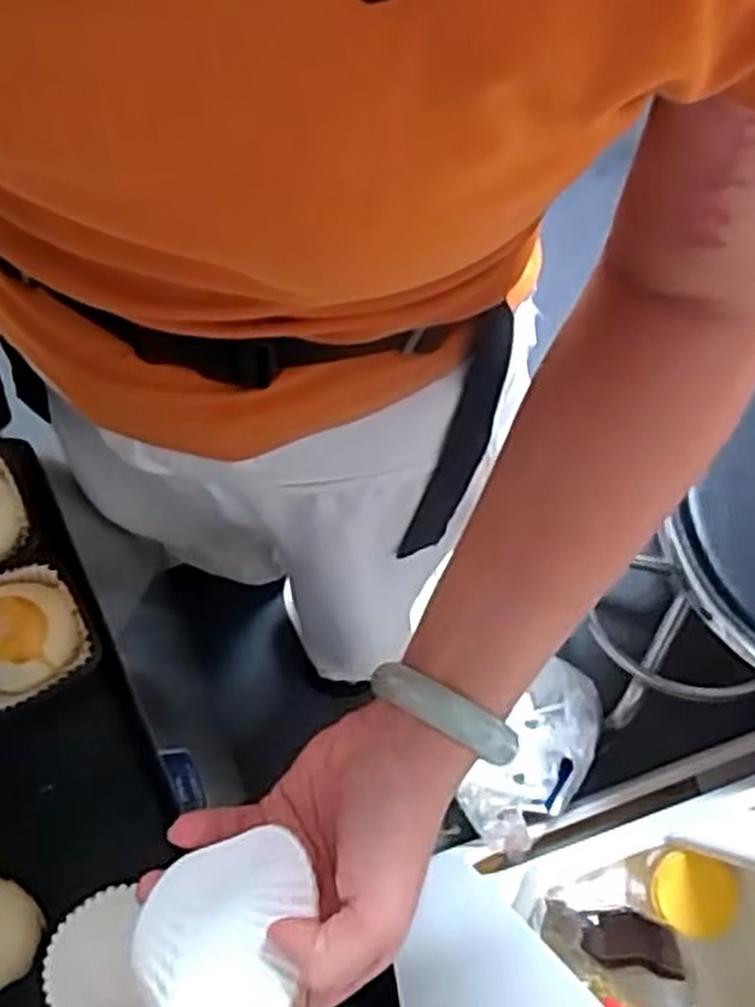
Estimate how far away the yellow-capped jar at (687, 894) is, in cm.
83.2
